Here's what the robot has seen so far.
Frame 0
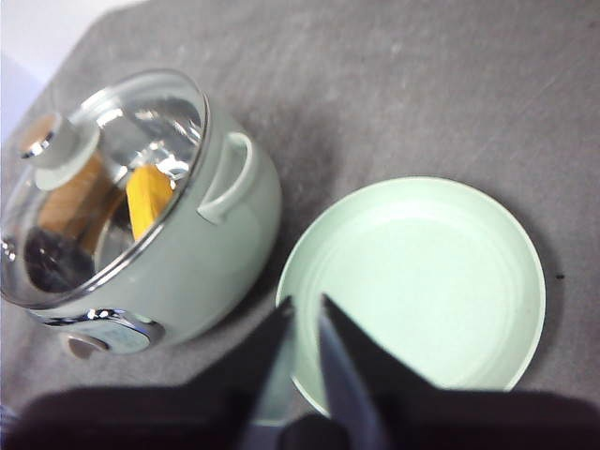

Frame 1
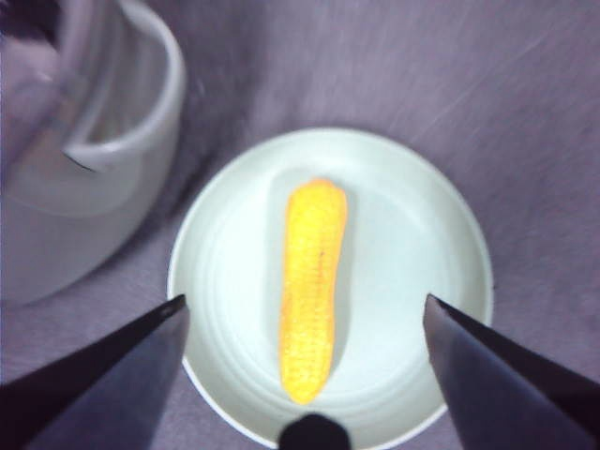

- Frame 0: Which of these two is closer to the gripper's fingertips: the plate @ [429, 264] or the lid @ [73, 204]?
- The plate
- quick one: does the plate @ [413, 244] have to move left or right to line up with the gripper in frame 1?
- Left
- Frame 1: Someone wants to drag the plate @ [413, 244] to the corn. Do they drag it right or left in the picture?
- Left
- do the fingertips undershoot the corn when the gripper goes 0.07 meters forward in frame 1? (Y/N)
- Y
